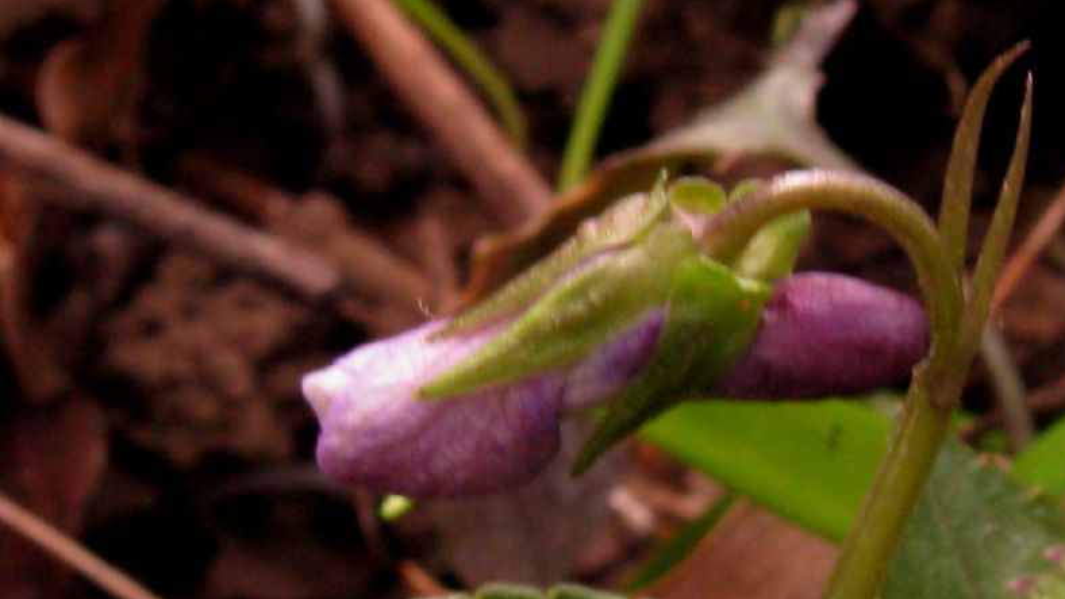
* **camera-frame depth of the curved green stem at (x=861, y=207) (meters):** 0.060
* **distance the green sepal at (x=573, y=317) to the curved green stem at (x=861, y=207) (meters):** 0.008
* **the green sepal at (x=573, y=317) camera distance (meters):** 0.061
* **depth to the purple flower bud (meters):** 0.061
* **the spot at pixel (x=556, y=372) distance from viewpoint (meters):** 0.061
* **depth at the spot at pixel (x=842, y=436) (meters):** 0.081
